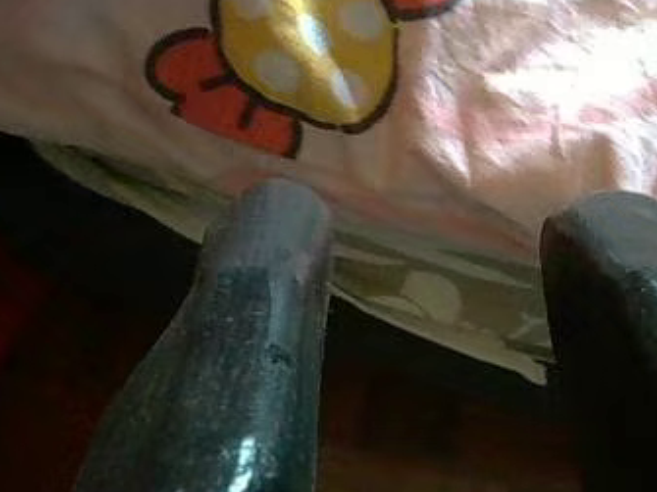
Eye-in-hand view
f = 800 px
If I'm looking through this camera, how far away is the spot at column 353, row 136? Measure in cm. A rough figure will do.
26

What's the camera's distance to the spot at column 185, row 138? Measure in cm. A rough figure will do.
29

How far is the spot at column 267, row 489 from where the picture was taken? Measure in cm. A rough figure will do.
6

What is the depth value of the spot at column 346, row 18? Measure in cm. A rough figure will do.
26

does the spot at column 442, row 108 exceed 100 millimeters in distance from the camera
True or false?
True

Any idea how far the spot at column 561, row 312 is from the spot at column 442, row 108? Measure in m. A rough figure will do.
0.17

